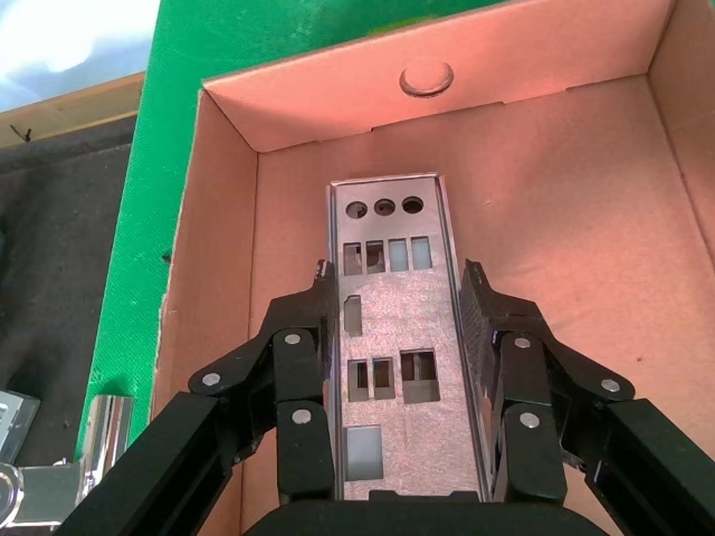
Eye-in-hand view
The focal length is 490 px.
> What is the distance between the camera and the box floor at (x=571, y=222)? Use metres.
0.203 metres
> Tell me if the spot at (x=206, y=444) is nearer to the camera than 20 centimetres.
yes
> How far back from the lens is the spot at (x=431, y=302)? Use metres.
0.166 metres
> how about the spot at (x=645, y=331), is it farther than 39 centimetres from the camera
no
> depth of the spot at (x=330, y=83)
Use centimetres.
22.1 centimetres
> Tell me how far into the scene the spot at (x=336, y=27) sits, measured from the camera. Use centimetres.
28.9 centimetres
